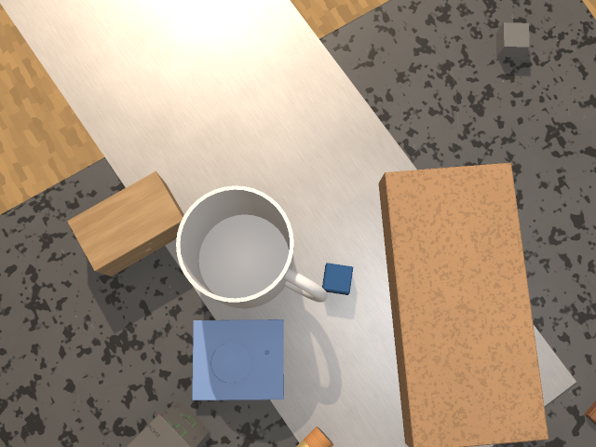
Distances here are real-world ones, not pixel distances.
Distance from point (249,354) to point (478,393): 19.4cm
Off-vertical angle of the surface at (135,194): 90 degrees
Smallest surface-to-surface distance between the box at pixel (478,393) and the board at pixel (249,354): 9.7cm
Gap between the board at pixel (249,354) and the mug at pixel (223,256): 1.0cm
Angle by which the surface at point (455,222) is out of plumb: 90 degrees
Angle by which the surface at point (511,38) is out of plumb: 90 degrees
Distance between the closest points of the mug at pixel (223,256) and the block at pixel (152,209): 1.1cm
